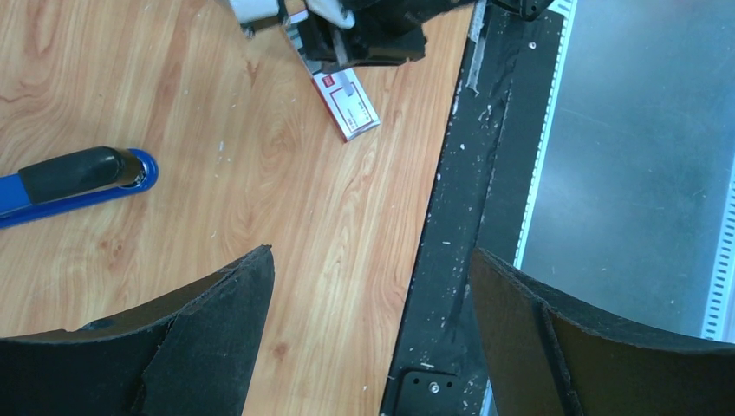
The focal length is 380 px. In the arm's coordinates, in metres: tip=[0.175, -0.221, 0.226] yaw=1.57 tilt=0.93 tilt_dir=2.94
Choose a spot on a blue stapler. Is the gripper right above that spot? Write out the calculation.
Blue stapler: at (95, 175)
Going straight down, the gripper lands at: (309, 232)
Error right in the image ≈ -0.154 m
Error up in the image ≈ 0.041 m
Image right, in the arm's axes = (cos(yaw), sin(yaw)) = (cos(1.57), sin(1.57)) = (0.001, 1.000)
Image up, in the arm's axes = (-sin(yaw), cos(yaw)) = (-1.000, 0.001)
Move = error right × image right + error up × image up = -0.154 × (0.001, 1.000) + 0.041 × (-1.000, 0.001) = (-0.041, -0.154) m
Target = tip + move = (0.175, -0.221) + (-0.041, -0.154) = (0.134, -0.375) m
Length of the move = √((-0.041)² + (-0.154)²) = 0.159 m
Lined up (within 0.02 m)? 0.159 ≥ 0.02, so no
